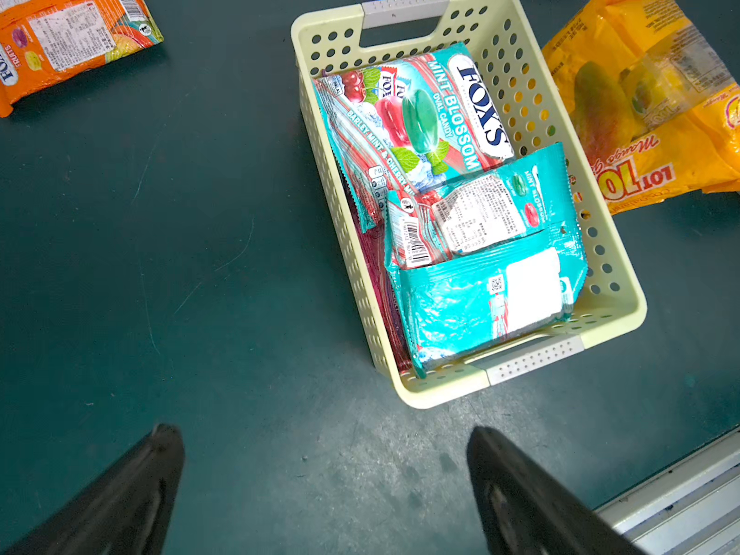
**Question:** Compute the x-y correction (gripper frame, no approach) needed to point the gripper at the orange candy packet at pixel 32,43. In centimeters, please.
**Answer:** Left by 26.6 centimeters, up by 13.2 centimeters.

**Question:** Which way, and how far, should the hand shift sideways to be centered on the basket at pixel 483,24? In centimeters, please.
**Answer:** Right by 15.2 centimeters.

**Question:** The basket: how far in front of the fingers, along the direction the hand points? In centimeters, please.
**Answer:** 30.3 centimeters.

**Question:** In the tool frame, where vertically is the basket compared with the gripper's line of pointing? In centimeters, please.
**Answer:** Up by 14.9 centimeters.

